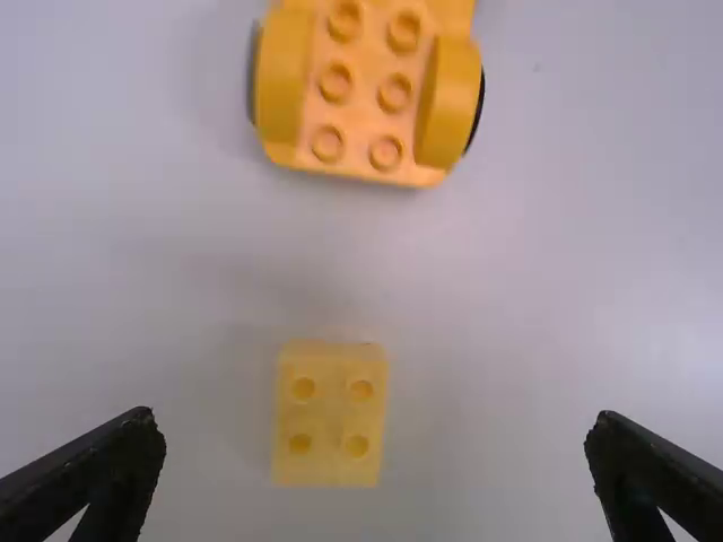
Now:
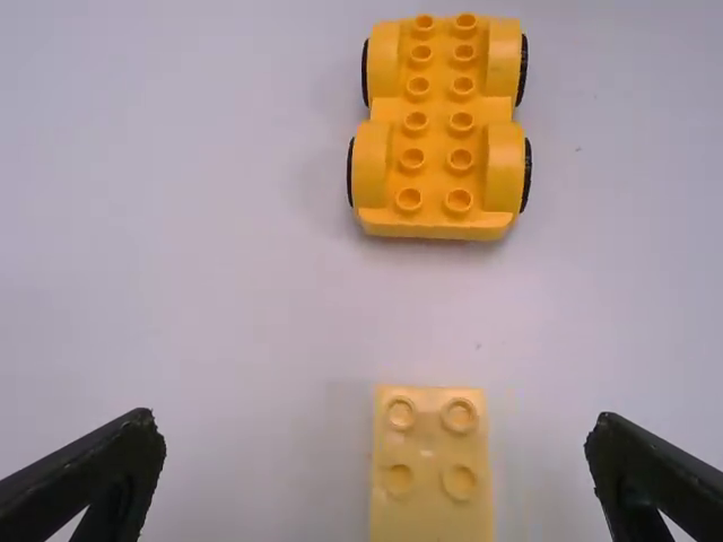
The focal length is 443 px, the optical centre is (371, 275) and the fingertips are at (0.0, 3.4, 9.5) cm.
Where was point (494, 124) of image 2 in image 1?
[447, 44]
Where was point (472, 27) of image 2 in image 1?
out of view
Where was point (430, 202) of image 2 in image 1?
[354, 148]
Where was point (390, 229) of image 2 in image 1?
[302, 170]
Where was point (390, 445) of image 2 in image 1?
[294, 415]
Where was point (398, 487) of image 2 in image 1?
[300, 451]
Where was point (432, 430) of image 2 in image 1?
[334, 400]
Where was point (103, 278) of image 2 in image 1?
out of view
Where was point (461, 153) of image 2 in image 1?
[399, 79]
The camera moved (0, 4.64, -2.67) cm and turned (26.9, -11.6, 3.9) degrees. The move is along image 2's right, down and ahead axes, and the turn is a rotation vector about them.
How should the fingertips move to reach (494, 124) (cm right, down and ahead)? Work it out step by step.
Match in image 1: (447, 44)
Lens distortion: small
Without the rotation = (447, 44) rotated by (-26.9, 11.6, -3.9) degrees = (522, 258)
Parallax in y = 258 − 124 = 134 px
Pixels from centre = 258 − 275 = -17 px
Depth = (focal length × move down − pixels from centre × move ahead) ÷ parallax = (443 × 4.64 − (-17) × (-2.67)) ÷ 134 = (2055.52 − 45.39) ÷ 134 = 2010.13 ÷ 134 = 15.0 cm
Right of the camera = (x − centre x) × depth ÷ focal length = (494 − 371) × 15.0 ÷ 443 = 4.2 cm
Down from the camera = (y − centre y) × depth ÷ focal length = (124 − 275) × 15.0 ÷ 443 = -5.1 cm
From the fingertips = (right, down, depth) − fingertips = (4.2, -5.1, 15.0) − (0.0, 3.4, 9.5) = (4.2, -8.5, 5.5) cm
Would the fingertips close on that exact spot? no
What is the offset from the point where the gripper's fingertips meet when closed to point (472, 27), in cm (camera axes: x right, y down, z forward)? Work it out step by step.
Match in image 1: out of view, so can't triangulate
Depth by eye ≈ 16.7 cm
Right of the camera ≈ 3.9 cm
Down from the camera ≈ -9.5 cm
From the fingertips = (right, down, depth) − fingertips = (3.9, -9.5, 16.7) − (0.0, 3.4, 9.5) = (3.9, -12.9, 7.2) cm
Would the fingertips close on that exact spot? no
